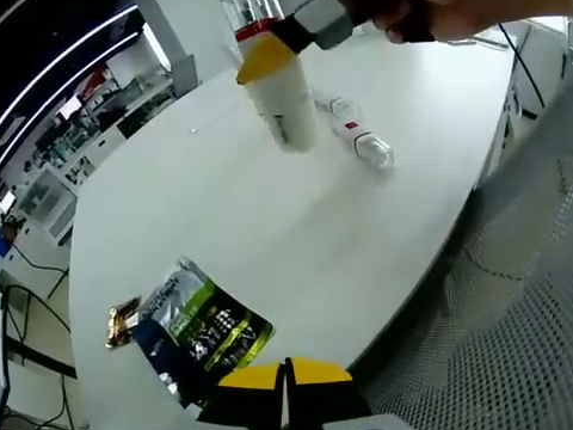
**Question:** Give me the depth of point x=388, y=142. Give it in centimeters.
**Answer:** 30.8 centimeters

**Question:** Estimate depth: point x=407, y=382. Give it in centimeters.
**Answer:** 13.5 centimeters

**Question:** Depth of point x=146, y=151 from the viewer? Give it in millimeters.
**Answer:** 647 millimeters

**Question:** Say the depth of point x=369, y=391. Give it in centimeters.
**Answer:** 14.2 centimeters

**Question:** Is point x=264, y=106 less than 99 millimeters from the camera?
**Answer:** nope

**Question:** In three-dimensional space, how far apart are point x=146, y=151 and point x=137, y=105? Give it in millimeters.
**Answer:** 1948 millimeters

